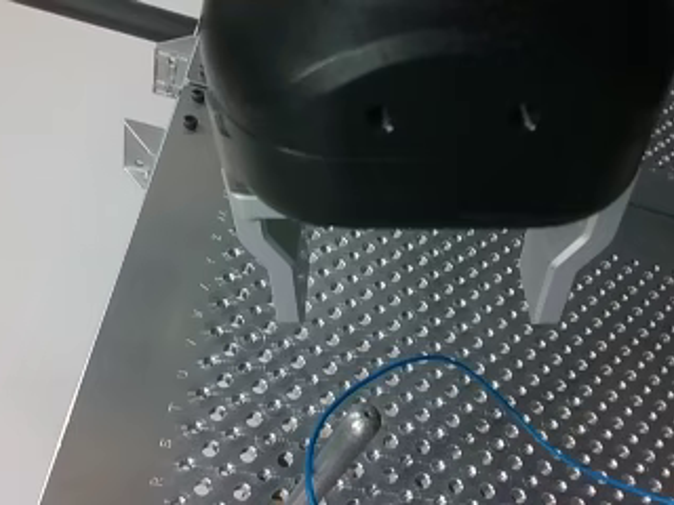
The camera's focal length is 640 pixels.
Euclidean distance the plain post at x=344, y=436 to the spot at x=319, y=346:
7.4 inches.
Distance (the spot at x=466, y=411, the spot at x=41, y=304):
10.2 inches.
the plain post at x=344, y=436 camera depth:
8.2 inches.
